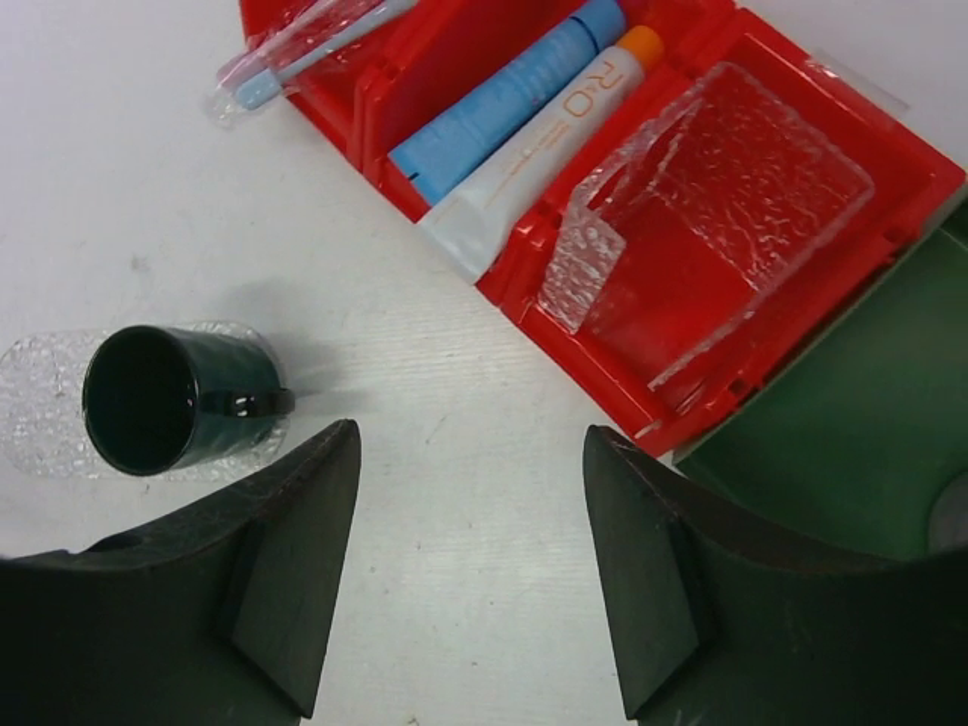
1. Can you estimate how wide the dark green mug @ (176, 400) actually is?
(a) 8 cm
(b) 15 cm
a
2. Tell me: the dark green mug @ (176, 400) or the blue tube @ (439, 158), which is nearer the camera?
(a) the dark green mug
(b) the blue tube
b
